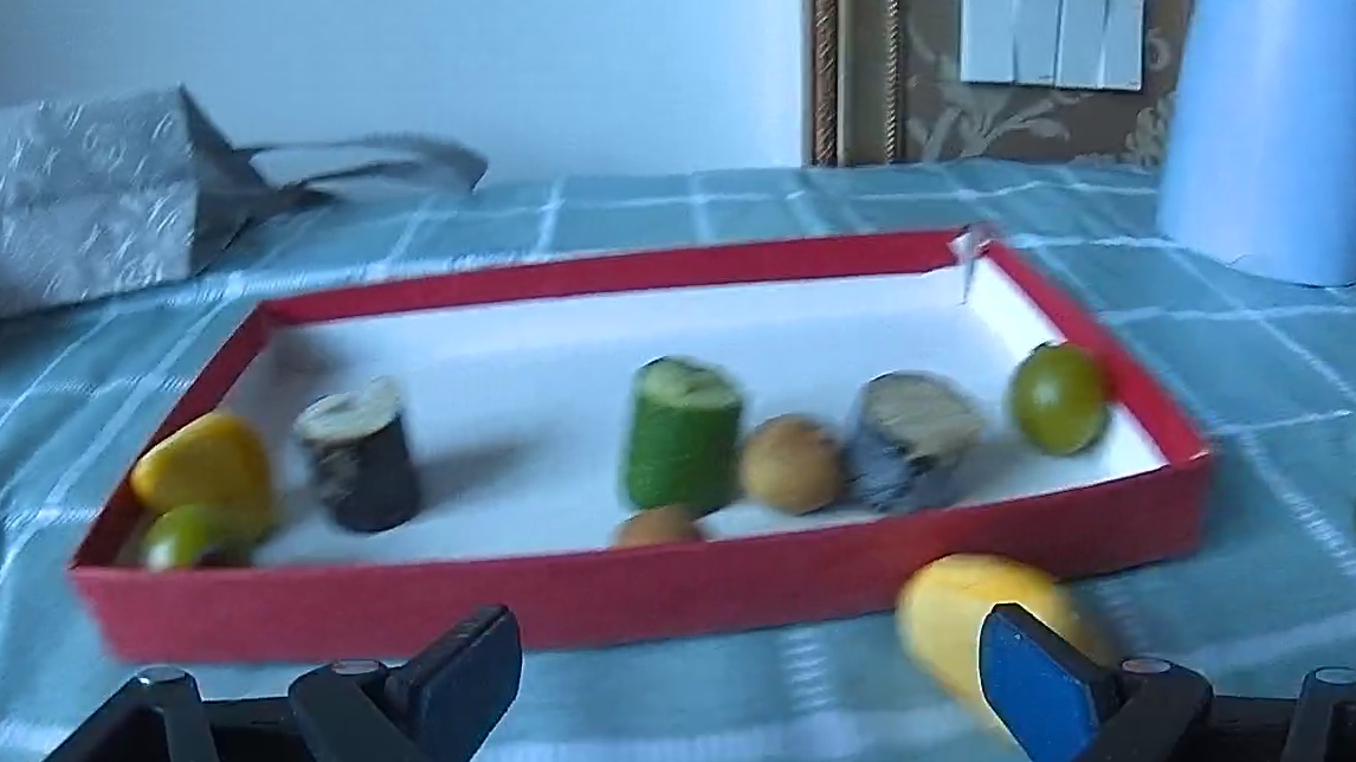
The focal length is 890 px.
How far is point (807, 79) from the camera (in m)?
0.663
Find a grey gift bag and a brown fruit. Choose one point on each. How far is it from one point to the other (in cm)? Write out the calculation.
Grey gift bag: pixel (88, 197), depth ≈ 41.5 cm
Brown fruit: pixel (792, 458), depth ≈ 25.0 cm
Gap across the image ≈ 43.8 cm
Depth gap = 41.5 - 25.0 = 16.5 cm
Straight-line distance = sqrt(gap across the image^2 + depth gap^2) = sqrt(43.8^2 + 16.5^2) = 46.8 cm
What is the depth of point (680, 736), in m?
0.192
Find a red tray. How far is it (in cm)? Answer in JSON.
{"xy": [515, 362], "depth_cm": 34.1}
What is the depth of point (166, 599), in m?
0.183
